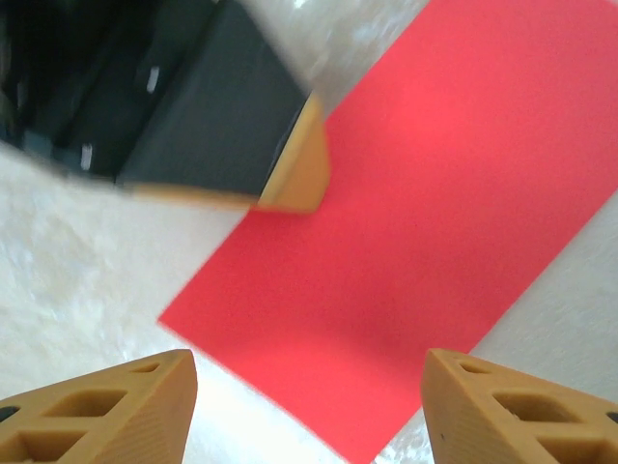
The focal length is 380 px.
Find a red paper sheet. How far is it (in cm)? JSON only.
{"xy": [475, 142], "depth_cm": 15.7}
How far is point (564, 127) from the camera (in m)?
0.15
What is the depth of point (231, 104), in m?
0.10
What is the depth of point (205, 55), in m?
0.10
